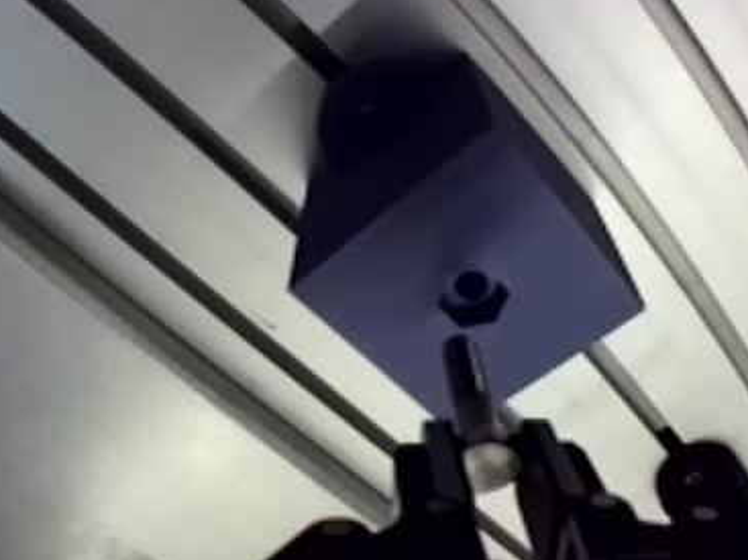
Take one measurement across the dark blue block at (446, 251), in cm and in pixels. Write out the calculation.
Real size ≈ 11.1 cm
Opposite edges: (324, 103), (546, 371)
Size in pixels = √((546 − 324)² + (371 − 103)²) = 348 px
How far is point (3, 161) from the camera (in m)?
0.269
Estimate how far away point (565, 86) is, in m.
0.246
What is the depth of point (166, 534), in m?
0.383
